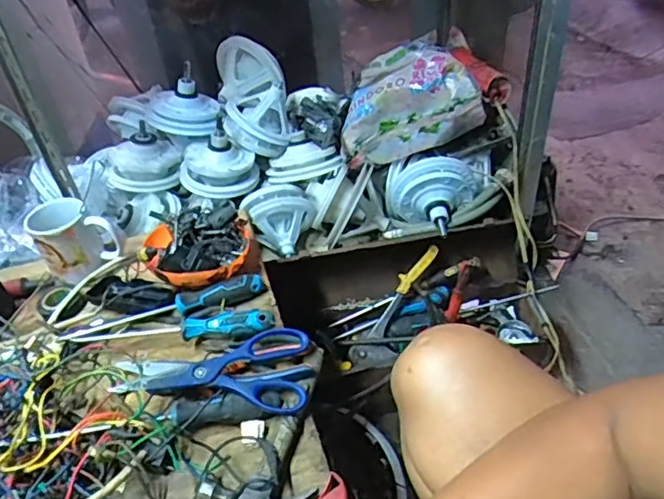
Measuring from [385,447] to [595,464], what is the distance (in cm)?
49.2

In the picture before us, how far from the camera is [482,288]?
102.1 centimetres

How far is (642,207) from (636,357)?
0.500m

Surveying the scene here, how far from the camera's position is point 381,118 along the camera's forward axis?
37.35 inches

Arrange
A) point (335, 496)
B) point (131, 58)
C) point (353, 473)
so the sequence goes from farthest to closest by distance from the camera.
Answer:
point (131, 58)
point (353, 473)
point (335, 496)

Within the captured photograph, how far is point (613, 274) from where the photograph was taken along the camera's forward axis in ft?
3.869

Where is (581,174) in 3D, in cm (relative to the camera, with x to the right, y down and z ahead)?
(67.2, -20.3, 149.5)

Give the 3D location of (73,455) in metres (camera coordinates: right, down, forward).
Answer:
(-0.255, 0.203, 0.545)

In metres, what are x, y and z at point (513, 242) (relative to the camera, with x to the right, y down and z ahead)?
(0.313, -0.013, 0.957)

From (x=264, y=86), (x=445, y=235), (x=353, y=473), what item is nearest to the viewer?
(x=353, y=473)

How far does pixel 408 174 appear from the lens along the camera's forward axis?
36.86 inches

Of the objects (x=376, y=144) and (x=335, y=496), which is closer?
(x=335, y=496)

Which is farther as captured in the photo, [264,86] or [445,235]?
[264,86]

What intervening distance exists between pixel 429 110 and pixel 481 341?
53.4cm

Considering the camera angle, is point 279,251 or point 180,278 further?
point 279,251

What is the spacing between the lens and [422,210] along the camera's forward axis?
95.5cm

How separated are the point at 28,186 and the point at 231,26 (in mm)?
671

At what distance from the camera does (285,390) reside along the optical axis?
60.1 cm

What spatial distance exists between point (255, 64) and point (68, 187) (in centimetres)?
42.2

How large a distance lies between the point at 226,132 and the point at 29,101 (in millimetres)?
348

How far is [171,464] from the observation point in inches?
22.02

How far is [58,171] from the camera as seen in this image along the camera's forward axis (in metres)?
0.823

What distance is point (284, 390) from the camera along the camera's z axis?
1.972 feet
